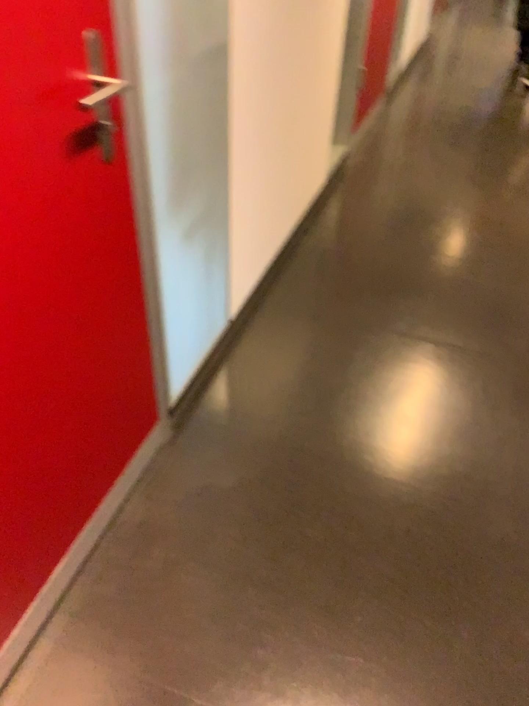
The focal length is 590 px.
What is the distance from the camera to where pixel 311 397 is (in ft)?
6.45

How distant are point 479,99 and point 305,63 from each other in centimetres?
279

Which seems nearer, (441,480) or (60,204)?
(60,204)

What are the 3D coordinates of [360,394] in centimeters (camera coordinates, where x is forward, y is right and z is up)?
(198, 33, -16)

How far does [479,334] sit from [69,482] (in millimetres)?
1618

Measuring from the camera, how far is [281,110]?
2.12 m

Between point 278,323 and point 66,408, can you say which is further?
point 278,323

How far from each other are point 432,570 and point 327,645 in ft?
1.12

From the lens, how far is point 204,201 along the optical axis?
5.46 ft

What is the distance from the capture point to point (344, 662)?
52.4 inches

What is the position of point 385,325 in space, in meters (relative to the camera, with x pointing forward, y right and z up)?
(2.28, 0.47, 0.08)

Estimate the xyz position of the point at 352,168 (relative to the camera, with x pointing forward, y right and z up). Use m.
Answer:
(3.38, 0.51, 1.02)

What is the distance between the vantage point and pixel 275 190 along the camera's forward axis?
90.3 inches

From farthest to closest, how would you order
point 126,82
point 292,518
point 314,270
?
point 314,270 → point 292,518 → point 126,82

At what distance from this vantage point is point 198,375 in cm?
197

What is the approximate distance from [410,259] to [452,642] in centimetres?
169

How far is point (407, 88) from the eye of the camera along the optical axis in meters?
4.61

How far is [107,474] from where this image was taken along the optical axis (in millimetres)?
1509

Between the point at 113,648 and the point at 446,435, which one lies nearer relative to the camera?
the point at 113,648

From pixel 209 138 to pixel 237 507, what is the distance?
39.8 inches

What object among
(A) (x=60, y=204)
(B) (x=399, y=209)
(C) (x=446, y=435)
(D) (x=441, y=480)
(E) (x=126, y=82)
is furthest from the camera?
(B) (x=399, y=209)

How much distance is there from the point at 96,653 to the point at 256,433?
75 cm

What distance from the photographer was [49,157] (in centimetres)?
98
